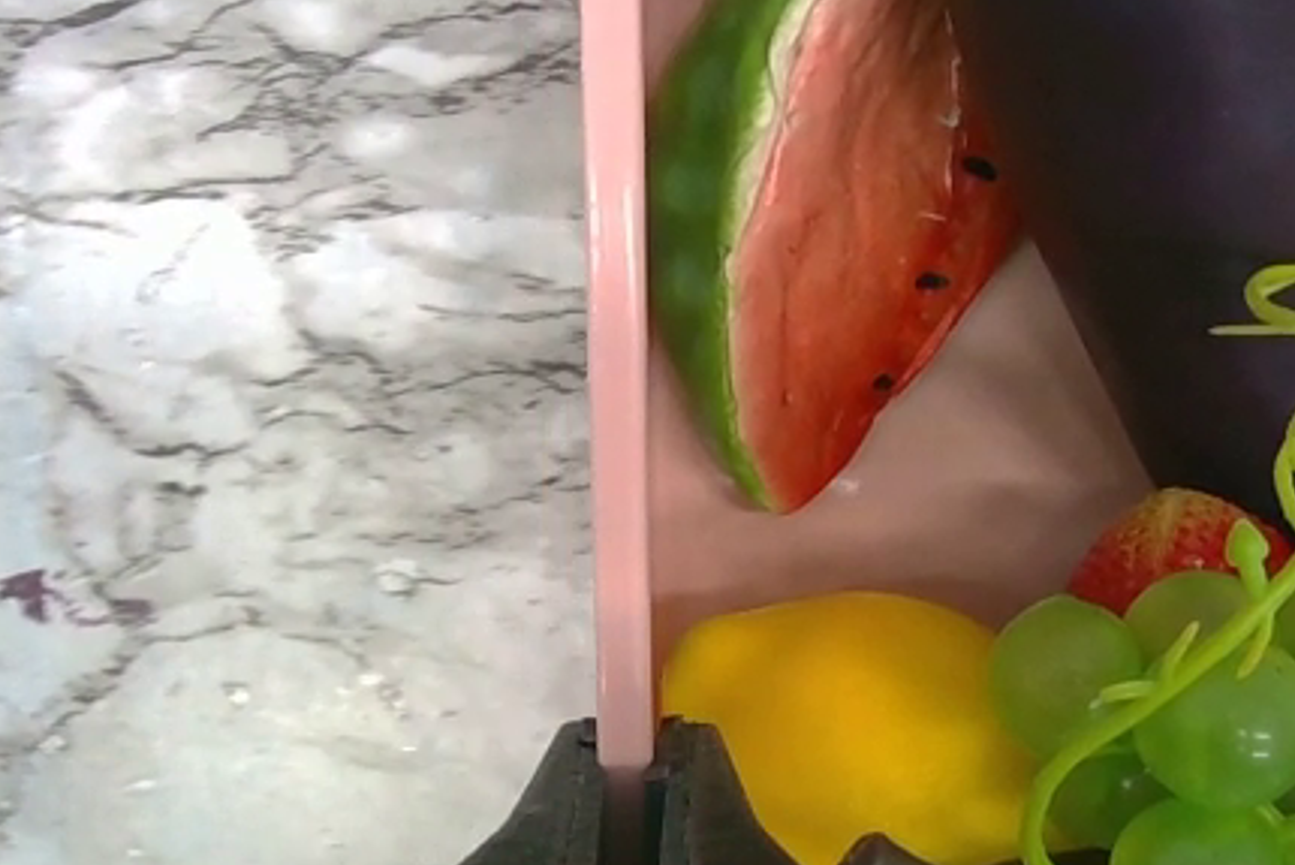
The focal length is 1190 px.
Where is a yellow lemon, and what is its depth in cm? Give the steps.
Position in the image: (850, 709)
Edges: (756, 609), (1005, 858)
Span in pixels = √((1005 − 756)² + (858 − 609)²) = 352 px
Actual span ≈ 5.0 cm
Distance = focal length × actual span / span in pixels = 1190 × 5.0 / 352 = 16.9 cm
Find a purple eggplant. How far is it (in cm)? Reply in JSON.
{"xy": [1179, 34], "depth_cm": 13.0}
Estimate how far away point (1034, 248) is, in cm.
17.7
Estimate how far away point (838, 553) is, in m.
0.185
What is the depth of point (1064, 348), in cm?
18.0
